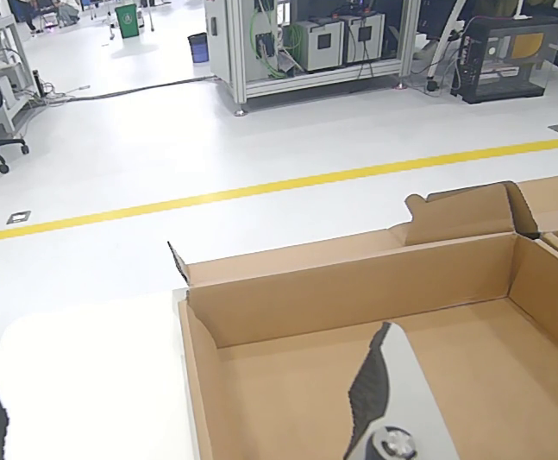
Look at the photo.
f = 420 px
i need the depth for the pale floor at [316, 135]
271 cm
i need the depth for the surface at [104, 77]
422 cm
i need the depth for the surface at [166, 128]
298 cm
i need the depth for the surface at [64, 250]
176 cm
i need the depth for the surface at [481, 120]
281 cm
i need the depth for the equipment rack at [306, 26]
304 cm
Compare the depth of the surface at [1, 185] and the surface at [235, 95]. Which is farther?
The surface at [235, 95]
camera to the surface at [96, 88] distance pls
398 cm
